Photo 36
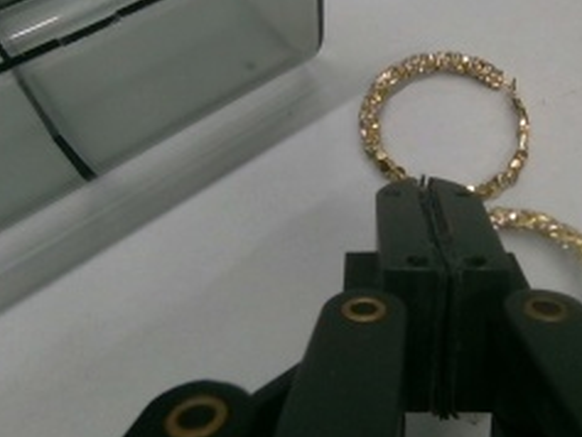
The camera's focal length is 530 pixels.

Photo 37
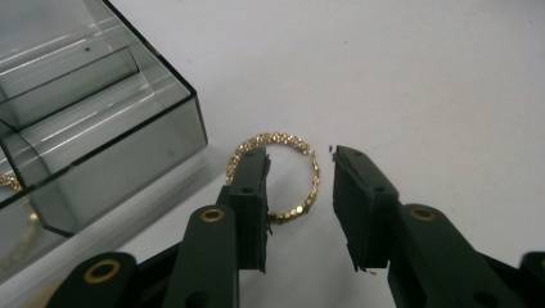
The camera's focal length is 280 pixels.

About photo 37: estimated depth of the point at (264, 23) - 18.3 centimetres
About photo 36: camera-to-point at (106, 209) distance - 12.7 centimetres
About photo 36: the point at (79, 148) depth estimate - 11.0 centimetres
